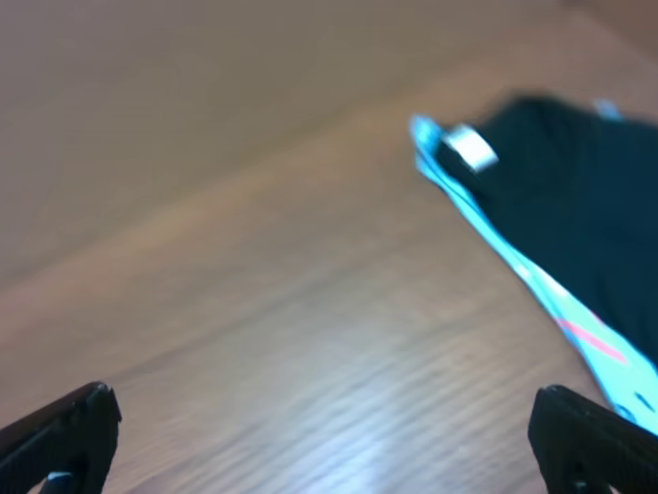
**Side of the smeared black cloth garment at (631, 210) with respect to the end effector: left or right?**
Right

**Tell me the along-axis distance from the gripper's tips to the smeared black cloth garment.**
Approximately 26.6 cm

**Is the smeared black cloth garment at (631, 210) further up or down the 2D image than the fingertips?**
Up

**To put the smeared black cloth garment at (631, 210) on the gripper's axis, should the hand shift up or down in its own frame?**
Down

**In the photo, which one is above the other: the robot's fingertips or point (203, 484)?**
The robot's fingertips

